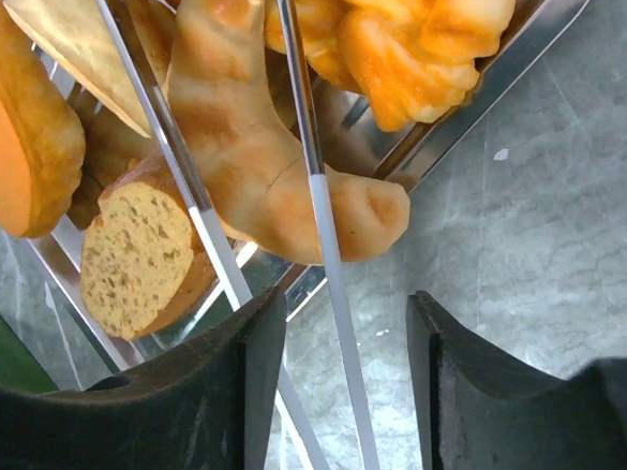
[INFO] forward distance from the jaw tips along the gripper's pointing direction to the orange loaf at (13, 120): 11 cm
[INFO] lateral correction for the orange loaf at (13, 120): left 17 cm
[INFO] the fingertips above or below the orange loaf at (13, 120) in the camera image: below
